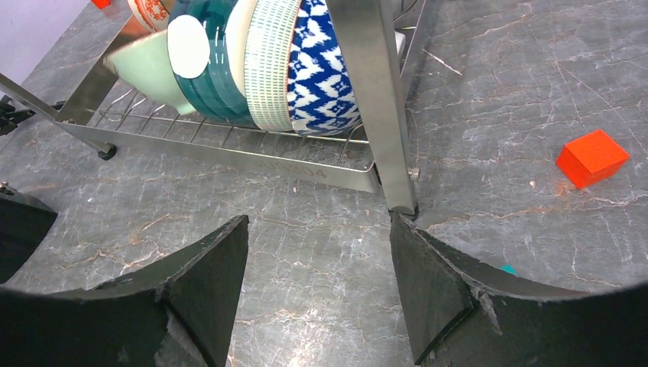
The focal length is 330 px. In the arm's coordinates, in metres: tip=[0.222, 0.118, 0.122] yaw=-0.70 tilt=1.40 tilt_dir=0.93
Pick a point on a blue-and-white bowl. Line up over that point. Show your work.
Blue-and-white bowl: at (322, 106)
Spot straight below the gripper: (369, 278)
Gap right in the image ≈ -0.004 m
Gap up in the image ≈ 0.083 m
Image right, in the arm's axes = (cos(yaw), sin(yaw)) = (cos(-0.70), sin(-0.70)) = (0.765, -0.644)
Image up, in the arm's axes = (-sin(yaw), cos(yaw)) = (0.644, 0.765)
Move = gap right · image right + gap up · image up = -0.004 · (0.765, -0.644) + 0.083 · (0.644, 0.765) = (0.050, 0.066) m
Target = tip + move = (0.222, 0.118) + (0.050, 0.066) = (0.272, 0.184) m
Length of the move = √(0.050² + 0.066²) = 0.083 m
Already lined up (within 0.02 m)? 0.083 ≥ 0.02, so no
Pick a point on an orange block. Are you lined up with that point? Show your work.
Orange block: at (592, 157)
Spot straight below the gripper: (369, 278)
Gap right in the image ≈ 0.154 m
Gap up in the image ≈ 0.061 m
Image right, in the arm's axes = (cos(yaw), sin(yaw)) = (cos(-0.70), sin(-0.70)) = (0.765, -0.644)
Image up, in the arm's axes = (-sin(yaw), cos(yaw)) = (0.644, 0.765)
Move = gap right · image right + gap up · image up = 0.154 · (0.765, -0.644) + 0.061 · (0.644, 0.765) = (0.157, -0.053) m
Target = tip + move = (0.222, 0.118) + (0.157, -0.053) = (0.379, 0.065) m
Length of the move = √(0.157² + (-0.053)²) = 0.166 m
Lined up (within 0.02 m)? 0.166 ≥ 0.02, so no
